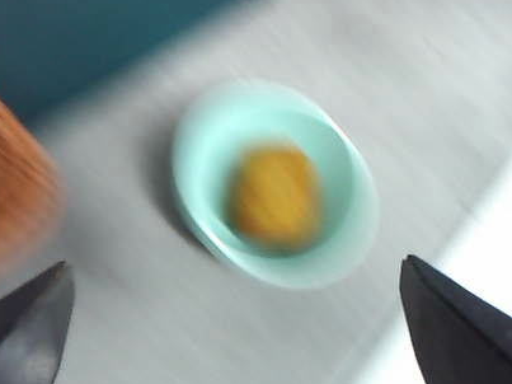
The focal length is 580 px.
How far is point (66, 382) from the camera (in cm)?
31.0
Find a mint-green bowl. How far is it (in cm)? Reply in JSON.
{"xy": [239, 116], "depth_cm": 40.5}
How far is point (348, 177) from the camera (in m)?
0.378
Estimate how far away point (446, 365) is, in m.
0.100
